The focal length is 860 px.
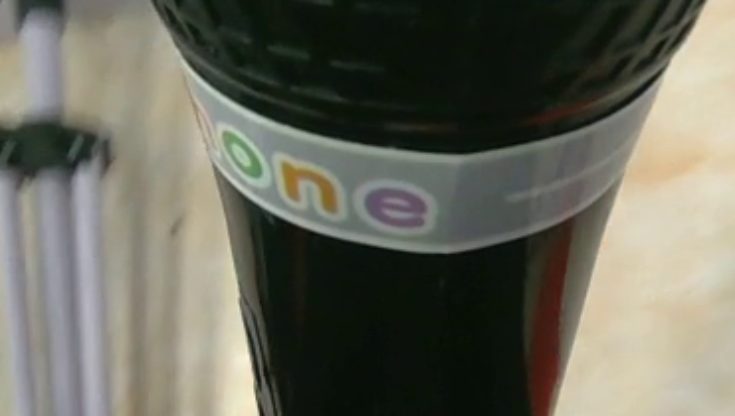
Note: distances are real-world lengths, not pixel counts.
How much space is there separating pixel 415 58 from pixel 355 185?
1.3cm

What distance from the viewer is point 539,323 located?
0.269 feet

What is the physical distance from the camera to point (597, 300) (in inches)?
15.87

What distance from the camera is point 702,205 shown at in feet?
1.308

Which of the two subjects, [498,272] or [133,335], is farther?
[133,335]

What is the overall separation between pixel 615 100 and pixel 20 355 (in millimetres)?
397

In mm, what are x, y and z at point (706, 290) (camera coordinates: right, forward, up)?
(159, 387, -38)

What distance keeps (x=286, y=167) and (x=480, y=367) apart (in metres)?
0.029

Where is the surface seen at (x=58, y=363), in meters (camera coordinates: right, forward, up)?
(-0.149, 0.421, -0.076)

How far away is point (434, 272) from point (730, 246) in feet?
1.172

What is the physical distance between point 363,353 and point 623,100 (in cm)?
3.3

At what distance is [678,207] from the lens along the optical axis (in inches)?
15.84

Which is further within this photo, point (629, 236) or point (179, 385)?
point (179, 385)

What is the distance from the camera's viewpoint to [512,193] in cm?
6.7

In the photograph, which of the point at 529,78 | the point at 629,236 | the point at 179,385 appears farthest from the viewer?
the point at 179,385

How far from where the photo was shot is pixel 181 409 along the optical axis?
0.461 metres

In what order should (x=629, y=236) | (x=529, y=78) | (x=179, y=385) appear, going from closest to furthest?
(x=529, y=78) → (x=629, y=236) → (x=179, y=385)

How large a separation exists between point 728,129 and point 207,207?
278mm

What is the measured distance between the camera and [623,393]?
38.7 cm

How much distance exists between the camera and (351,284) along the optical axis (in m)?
0.075

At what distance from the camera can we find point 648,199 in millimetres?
408

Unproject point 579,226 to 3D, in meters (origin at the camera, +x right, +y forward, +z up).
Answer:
(0.019, 0.075, -0.002)
